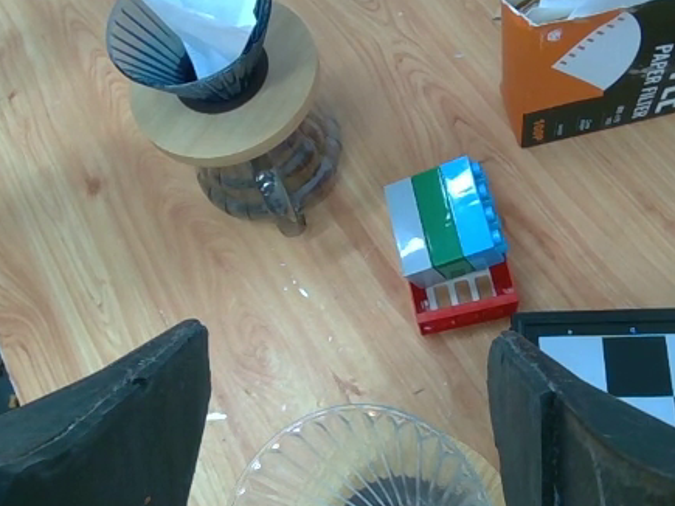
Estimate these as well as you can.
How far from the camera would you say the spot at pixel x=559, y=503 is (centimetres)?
8.8
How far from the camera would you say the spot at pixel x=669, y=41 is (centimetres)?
38.1
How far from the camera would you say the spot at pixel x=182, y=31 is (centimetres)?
35.7
